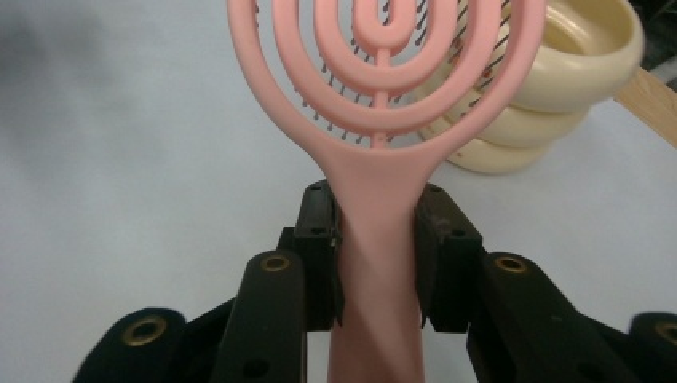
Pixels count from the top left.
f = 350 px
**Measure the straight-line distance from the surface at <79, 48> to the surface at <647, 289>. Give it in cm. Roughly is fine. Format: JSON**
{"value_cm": 42}

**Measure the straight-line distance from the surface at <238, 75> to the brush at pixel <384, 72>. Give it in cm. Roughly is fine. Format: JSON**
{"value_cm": 22}

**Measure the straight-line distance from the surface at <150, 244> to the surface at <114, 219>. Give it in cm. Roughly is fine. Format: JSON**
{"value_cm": 3}

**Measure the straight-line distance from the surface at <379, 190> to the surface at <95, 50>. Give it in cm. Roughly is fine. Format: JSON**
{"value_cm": 29}

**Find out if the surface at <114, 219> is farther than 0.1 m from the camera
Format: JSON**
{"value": true}

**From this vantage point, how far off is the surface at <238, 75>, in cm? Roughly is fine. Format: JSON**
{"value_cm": 26}

